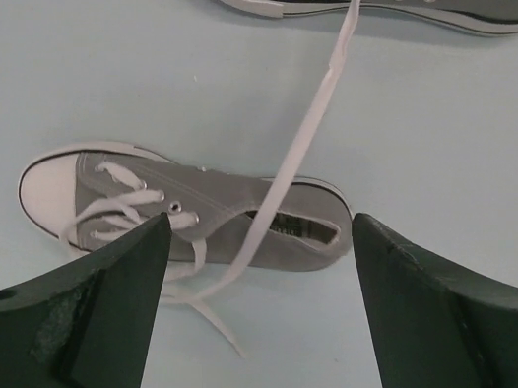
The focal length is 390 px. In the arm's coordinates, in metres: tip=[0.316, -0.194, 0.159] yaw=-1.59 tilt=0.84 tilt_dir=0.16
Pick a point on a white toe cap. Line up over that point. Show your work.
White toe cap: pixel (48, 184)
Where the gripper would land: (290, 201)
Offset right in the image ~ -0.173 m
Offset up in the image ~ 0.010 m
Image right, in the arm's axes = (cos(yaw), sin(yaw)) = (cos(-1.59), sin(-1.59)) = (-0.019, -1.000)
Image up, in the arm's axes = (-sin(yaw), cos(yaw)) = (1.000, -0.019)
Move = offset right * image right + offset up * image up = -0.173 * (-0.019, -1.000) + 0.010 * (1.000, -0.019) = (0.013, 0.173) m
New position = tip + move = (0.316, -0.194) + (0.013, 0.173) = (0.329, -0.021) m
Distance to move = sqrt(0.013**2 + 0.173**2) = 0.173 m
Lined up before moving (within 0.02 m)? 0.173 >= 0.02, so no
